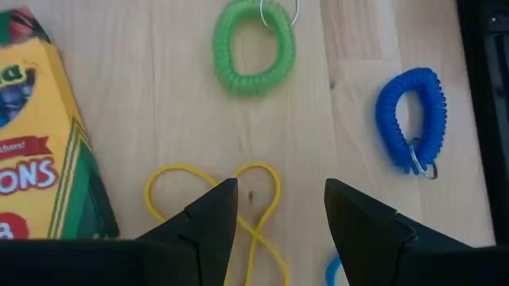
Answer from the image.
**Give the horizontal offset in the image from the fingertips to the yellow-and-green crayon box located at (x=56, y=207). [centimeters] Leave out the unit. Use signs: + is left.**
9.5

